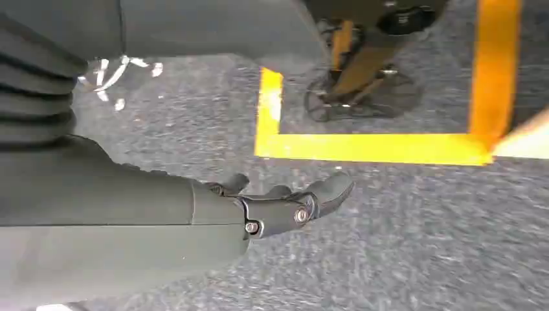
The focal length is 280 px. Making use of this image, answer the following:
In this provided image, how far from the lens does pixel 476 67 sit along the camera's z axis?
562 millimetres

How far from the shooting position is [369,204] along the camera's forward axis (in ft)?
2.085

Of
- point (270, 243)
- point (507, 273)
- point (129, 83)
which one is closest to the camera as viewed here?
point (507, 273)

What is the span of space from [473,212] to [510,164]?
0.113 metres

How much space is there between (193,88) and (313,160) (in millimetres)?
480

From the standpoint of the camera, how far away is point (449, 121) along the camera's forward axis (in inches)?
22.79

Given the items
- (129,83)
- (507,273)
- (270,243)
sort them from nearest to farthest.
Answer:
(507,273)
(270,243)
(129,83)

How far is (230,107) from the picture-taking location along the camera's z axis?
844 millimetres

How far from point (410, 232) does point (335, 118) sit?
0.304 meters

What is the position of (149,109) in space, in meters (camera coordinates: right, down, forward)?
(-0.448, -0.171, 1.000)

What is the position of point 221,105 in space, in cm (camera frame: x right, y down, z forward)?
(-16.3, -15.8, 85.7)

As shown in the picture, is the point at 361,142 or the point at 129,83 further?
the point at 129,83

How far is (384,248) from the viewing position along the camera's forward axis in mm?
616

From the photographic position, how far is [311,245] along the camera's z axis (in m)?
0.686

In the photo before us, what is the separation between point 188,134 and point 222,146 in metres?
0.145

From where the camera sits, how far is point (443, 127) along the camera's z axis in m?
0.583

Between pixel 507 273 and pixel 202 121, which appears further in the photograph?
pixel 202 121

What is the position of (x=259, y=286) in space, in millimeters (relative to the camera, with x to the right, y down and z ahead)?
(-40, 339, 736)

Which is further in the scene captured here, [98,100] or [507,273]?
[98,100]

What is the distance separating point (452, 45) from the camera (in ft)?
1.907

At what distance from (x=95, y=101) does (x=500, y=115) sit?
4.428 ft

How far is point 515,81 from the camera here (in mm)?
536

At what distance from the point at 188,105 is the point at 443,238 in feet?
2.610
